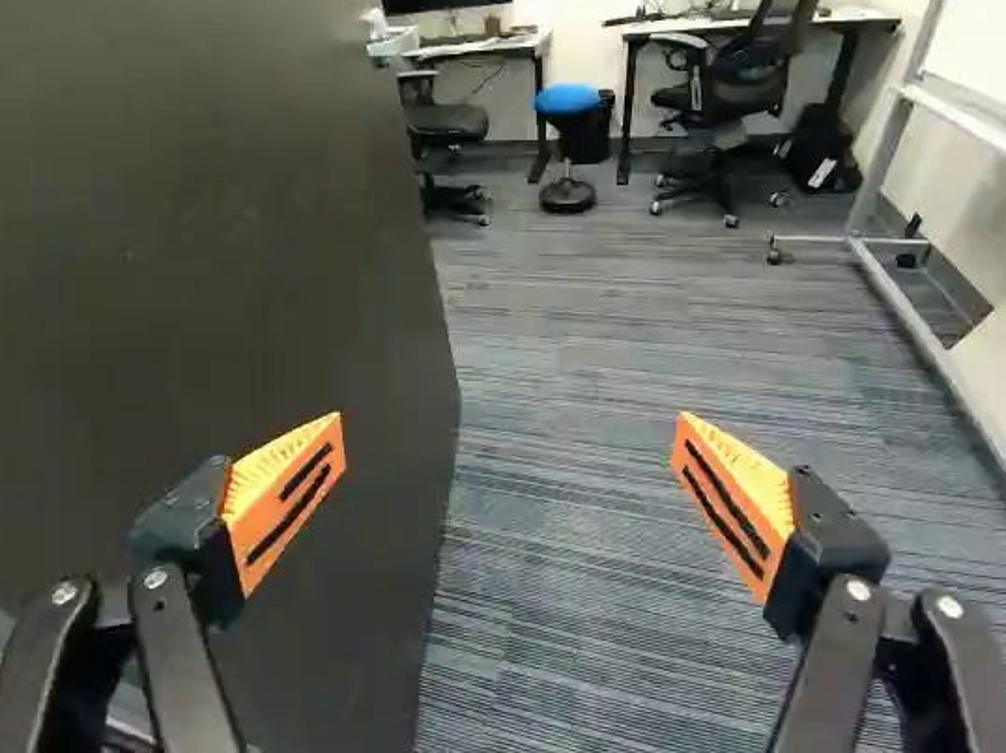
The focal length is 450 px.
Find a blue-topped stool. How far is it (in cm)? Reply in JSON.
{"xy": [576, 109], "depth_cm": 204.8}
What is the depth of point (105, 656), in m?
0.103
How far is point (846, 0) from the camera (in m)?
2.305
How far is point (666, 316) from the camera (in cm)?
163.6
